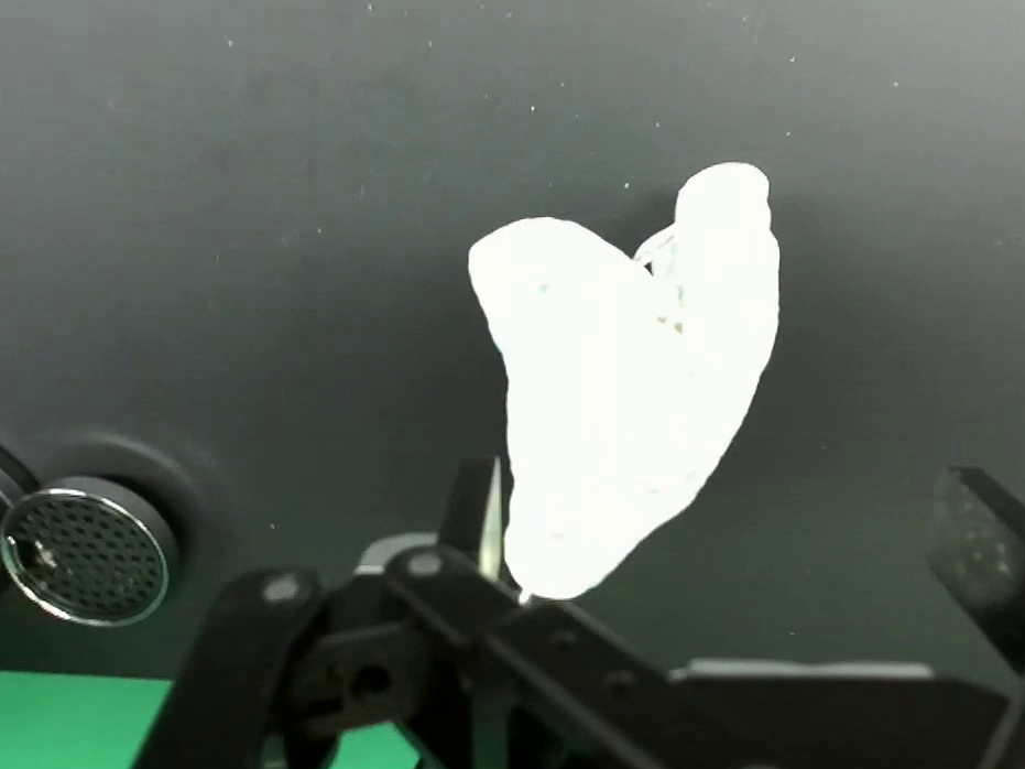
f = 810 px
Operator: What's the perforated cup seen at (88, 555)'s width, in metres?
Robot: 0.093
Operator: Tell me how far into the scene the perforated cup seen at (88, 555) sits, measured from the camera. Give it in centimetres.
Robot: 44.5
